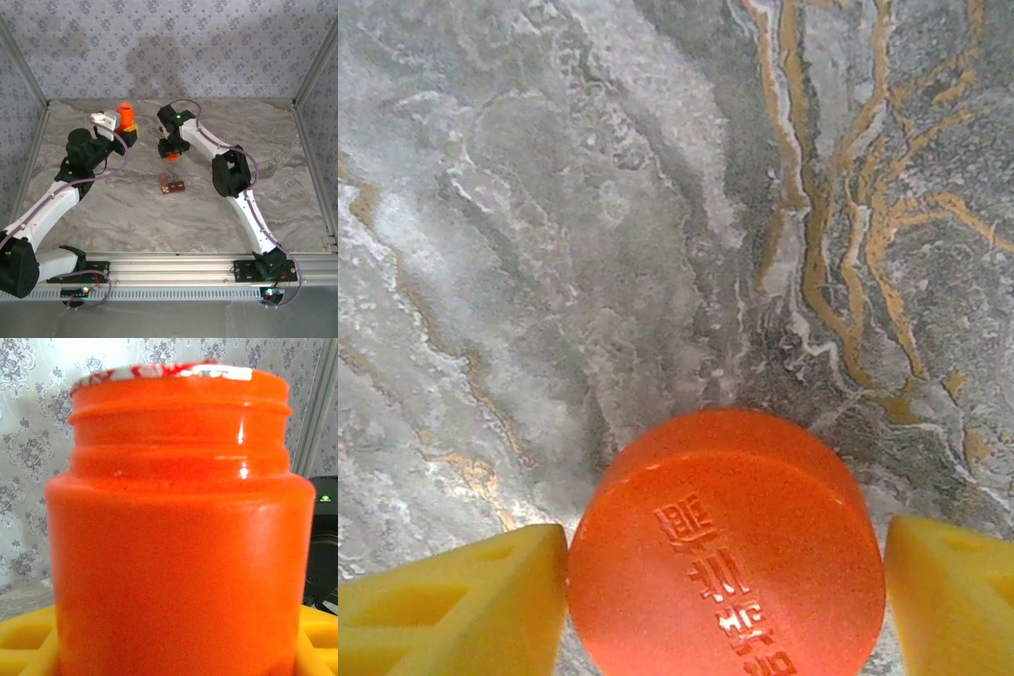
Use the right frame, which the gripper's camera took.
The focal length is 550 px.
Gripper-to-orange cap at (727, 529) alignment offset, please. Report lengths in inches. left 0.0 inches; up 0.4 inches
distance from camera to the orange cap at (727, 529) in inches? 3.2 inches
